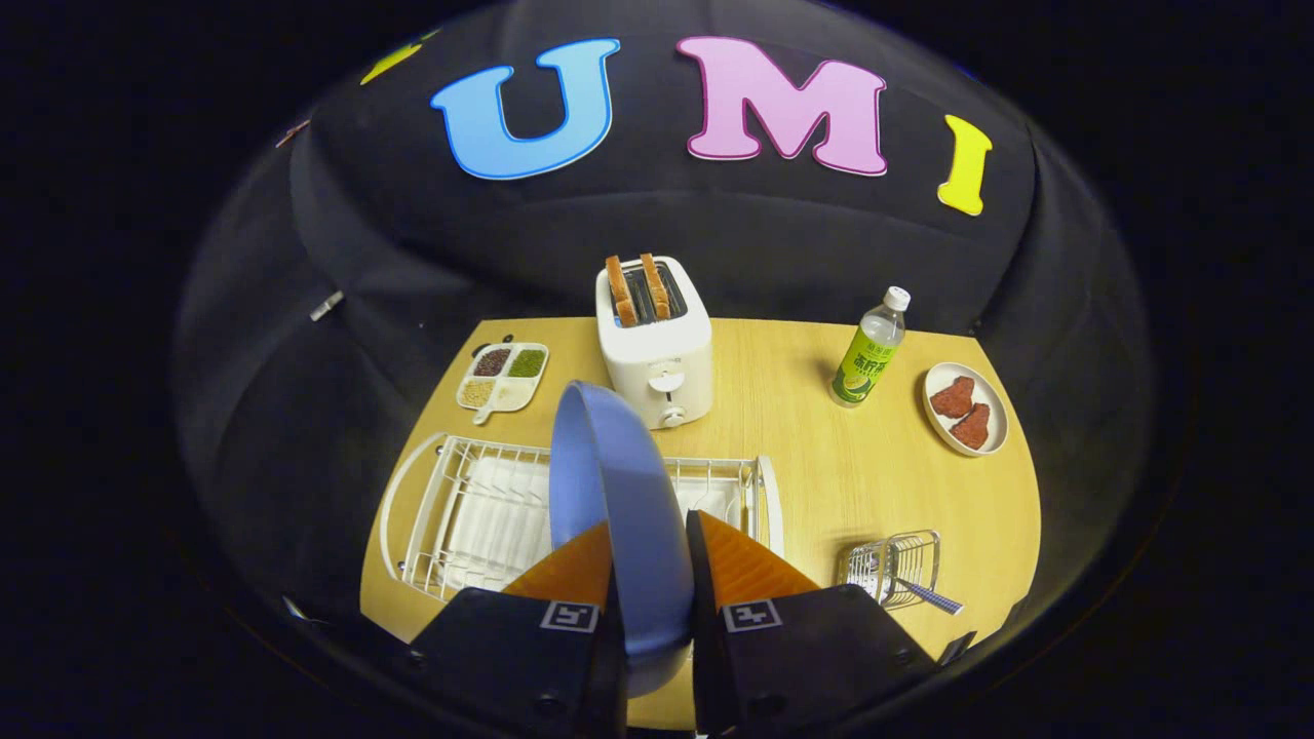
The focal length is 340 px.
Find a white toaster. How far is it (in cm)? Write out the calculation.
Pixel: (657, 358)
Edges: (601, 349), (710, 336)
Span in the image = sqrt((710 - 601)**2 + (349 - 336)**2) = 110 px
Physical span ~ 11.5 cm
Distance from the camera = focal length * physical span / span in the image = 340 * 11.5 / 110 = 35.5 cm
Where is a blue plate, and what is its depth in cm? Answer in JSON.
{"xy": [616, 482], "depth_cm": 9.8}
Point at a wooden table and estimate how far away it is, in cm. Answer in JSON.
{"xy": [821, 462], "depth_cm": 38.6}
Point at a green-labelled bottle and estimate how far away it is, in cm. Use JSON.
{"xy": [871, 350], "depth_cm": 36.2}
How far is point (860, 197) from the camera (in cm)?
42.2
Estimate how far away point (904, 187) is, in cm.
37.9
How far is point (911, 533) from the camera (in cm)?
28.9
